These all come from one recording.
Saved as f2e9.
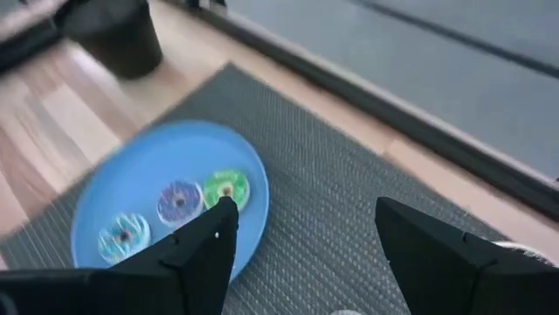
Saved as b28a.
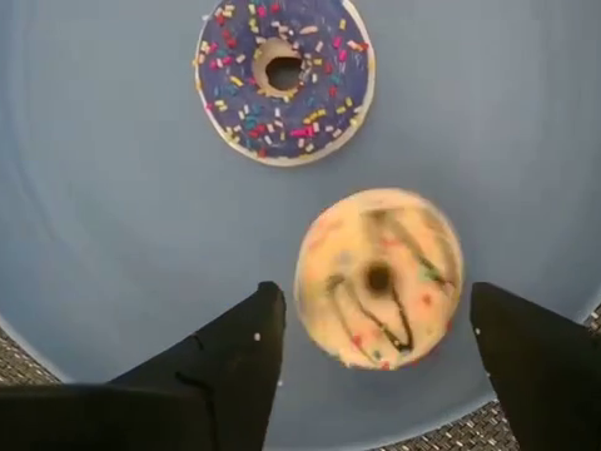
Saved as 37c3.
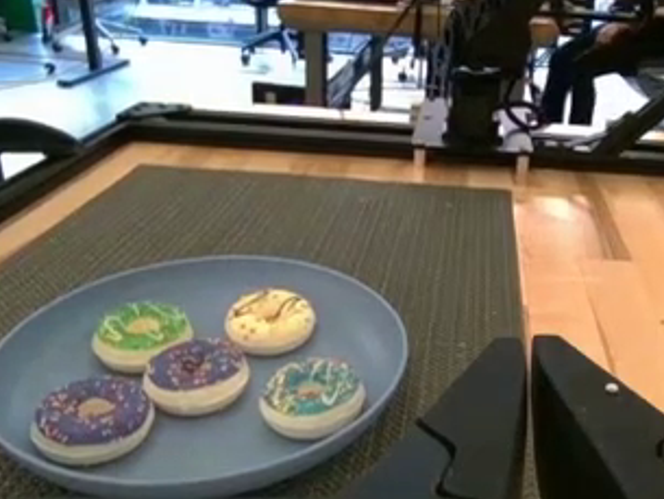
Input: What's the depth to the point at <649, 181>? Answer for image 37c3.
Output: approx. 0.751 metres
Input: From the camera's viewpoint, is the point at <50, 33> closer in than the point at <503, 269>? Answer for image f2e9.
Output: no
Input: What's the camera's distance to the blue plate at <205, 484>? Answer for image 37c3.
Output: approx. 0.297 metres
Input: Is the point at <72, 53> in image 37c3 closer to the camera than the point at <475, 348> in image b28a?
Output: no
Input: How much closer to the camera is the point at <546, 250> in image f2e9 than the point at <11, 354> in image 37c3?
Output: 0.133 metres
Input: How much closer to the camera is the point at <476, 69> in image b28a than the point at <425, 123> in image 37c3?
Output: 0.724 metres
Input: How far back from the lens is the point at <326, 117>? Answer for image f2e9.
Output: approx. 0.349 metres
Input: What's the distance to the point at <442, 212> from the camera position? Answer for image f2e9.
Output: approx. 0.281 metres
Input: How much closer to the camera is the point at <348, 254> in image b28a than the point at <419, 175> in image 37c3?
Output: 0.654 metres
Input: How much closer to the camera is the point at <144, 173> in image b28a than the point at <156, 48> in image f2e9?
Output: 0.287 metres
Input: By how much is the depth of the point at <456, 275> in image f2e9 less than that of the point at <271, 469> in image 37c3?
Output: 0.237 metres
